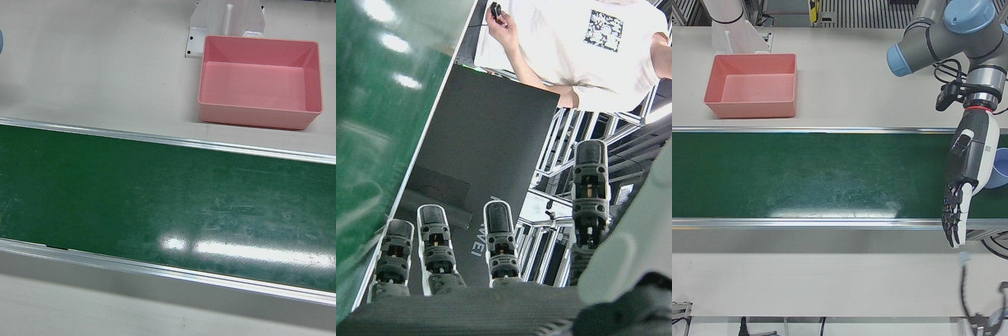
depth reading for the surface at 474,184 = 27 in.
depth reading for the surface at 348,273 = 7 in.
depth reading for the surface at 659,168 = 3 in.
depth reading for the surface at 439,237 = 9 in.
